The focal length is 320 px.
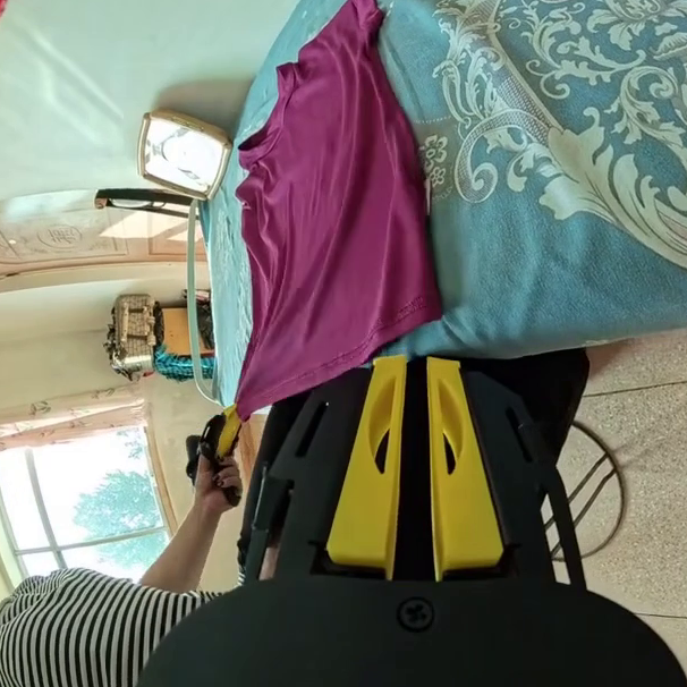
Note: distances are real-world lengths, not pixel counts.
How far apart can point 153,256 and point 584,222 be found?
97.97 inches

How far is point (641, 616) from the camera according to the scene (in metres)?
0.328

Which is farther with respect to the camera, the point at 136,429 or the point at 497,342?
the point at 136,429

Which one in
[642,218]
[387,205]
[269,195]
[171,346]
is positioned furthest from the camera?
[171,346]

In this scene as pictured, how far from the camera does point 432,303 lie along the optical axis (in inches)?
8.84

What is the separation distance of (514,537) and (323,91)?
0.565 m

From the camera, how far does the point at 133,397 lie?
2887 mm

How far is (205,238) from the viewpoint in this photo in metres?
1.275

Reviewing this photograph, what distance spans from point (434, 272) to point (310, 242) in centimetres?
25.6

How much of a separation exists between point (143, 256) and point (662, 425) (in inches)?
105.73

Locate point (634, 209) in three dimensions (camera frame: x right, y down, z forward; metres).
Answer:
(0.136, -0.071, 0.103)

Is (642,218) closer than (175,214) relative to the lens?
Yes

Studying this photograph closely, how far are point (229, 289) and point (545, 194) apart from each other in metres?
0.920

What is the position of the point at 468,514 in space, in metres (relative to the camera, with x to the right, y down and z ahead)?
(0.027, 0.038, 0.060)

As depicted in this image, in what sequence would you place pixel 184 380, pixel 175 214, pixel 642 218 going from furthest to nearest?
pixel 184 380 → pixel 175 214 → pixel 642 218

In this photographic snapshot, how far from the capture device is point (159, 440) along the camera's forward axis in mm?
3015

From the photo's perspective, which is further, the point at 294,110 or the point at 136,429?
the point at 136,429

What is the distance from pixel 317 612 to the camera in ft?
0.139

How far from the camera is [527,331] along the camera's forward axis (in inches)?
7.19

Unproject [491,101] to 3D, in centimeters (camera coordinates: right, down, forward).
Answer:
(9.5, -17.9, 17.5)

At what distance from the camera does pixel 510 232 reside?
0.556 feet

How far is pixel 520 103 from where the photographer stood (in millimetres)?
150

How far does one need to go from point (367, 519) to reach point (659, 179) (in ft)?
0.617
